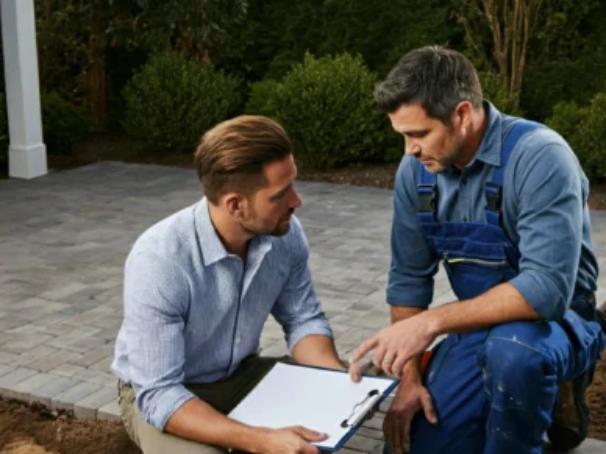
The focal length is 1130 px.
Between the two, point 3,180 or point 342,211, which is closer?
point 342,211

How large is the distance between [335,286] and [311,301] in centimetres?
275

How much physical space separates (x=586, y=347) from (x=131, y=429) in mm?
1573

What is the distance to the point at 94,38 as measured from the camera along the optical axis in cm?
1267

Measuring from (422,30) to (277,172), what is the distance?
8.69 m

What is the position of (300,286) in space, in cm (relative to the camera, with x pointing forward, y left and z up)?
(390, 1, -21)

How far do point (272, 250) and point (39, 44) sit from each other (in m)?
9.67

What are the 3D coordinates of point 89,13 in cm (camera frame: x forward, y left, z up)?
(1224, 228, 228)

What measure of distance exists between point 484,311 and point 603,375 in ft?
6.66

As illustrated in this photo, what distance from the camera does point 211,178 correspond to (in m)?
3.46

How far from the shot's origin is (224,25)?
488 inches

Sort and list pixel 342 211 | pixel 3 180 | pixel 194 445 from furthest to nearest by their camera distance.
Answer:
1. pixel 3 180
2. pixel 342 211
3. pixel 194 445

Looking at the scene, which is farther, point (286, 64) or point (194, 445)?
point (286, 64)

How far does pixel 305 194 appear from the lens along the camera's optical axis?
970cm

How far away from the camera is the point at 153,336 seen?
344 centimetres

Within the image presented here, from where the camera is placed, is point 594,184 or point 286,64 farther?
point 286,64

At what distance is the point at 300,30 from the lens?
500 inches

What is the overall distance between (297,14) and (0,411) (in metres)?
8.45

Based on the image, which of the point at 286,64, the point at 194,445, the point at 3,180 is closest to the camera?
the point at 194,445

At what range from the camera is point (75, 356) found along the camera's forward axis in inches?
214

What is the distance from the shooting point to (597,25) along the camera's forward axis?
36.8 ft

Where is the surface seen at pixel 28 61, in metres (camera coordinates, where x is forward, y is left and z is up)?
(10.45, 2.50, 1.51)

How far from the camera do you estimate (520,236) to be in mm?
3628
